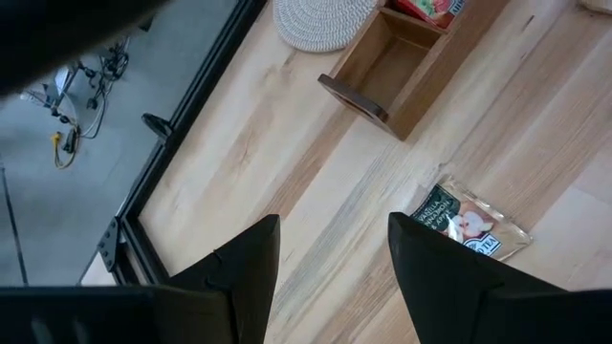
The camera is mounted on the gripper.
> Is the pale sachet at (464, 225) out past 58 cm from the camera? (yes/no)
No
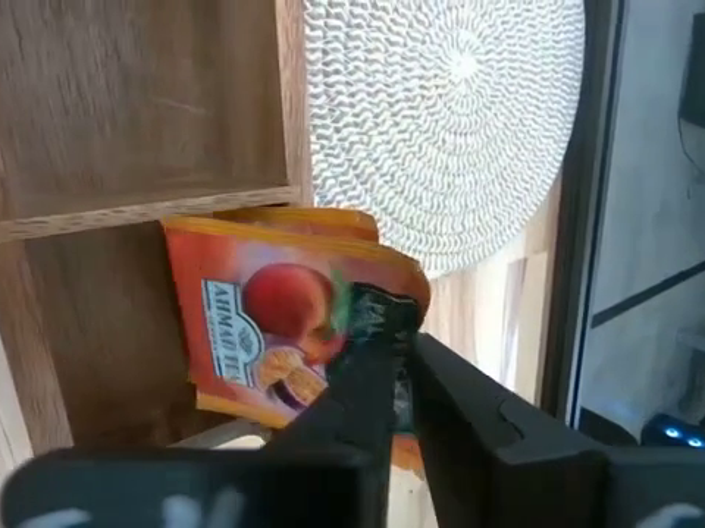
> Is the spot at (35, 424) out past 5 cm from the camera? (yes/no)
Yes
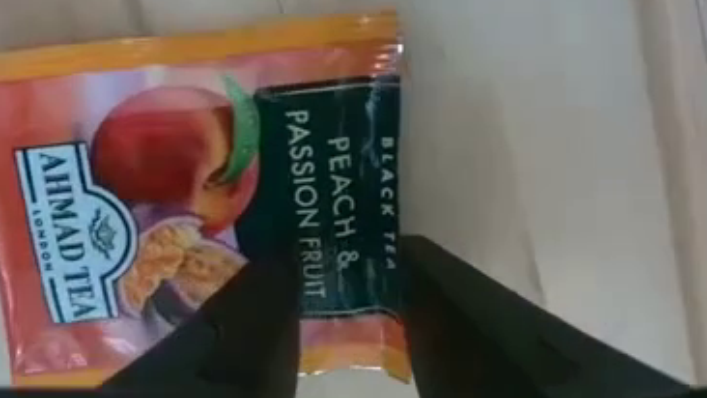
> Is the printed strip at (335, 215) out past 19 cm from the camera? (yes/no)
No
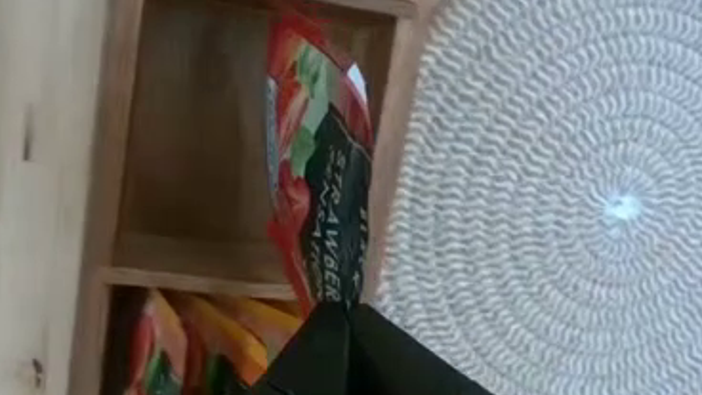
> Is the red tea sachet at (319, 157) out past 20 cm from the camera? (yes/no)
No
